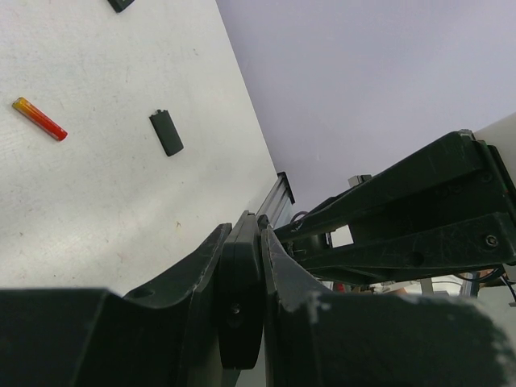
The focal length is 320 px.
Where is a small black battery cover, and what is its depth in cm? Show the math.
Position in the image: (166, 133)
Edge pixels: (157, 111), (176, 153)
Span in the image = √((176 − 157)² + (153 − 111)²) = 46 px
True span ≈ 5.9 cm
Distance = focal length × true span / span in the image = 320 × 5.9 / 46 = 41.0 cm
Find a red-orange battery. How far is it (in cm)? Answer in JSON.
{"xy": [39, 118], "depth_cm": 26.0}
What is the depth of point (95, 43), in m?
0.341
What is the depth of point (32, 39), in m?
0.276
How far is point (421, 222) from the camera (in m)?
0.175
